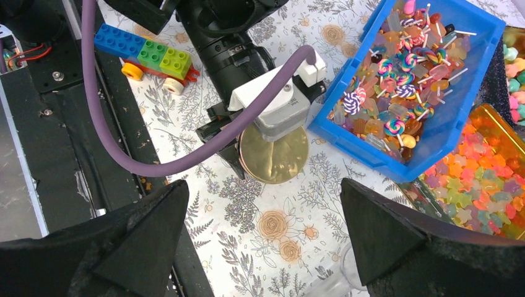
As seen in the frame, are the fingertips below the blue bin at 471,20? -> yes
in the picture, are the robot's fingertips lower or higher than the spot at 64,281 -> higher
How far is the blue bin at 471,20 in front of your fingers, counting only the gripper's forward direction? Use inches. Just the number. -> 11.2
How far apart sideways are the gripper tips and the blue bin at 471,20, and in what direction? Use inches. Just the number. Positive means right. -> 11.0
